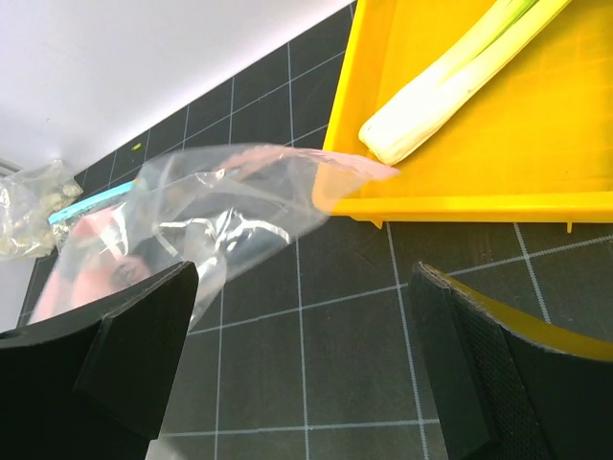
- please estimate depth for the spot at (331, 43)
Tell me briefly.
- Its depth is about 507 mm.
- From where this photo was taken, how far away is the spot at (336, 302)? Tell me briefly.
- Depth: 361 mm.
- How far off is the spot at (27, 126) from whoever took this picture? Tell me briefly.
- I'd say 718 mm.
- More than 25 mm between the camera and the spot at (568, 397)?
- yes
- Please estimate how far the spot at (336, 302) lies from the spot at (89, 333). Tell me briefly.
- That's roughly 292 mm.
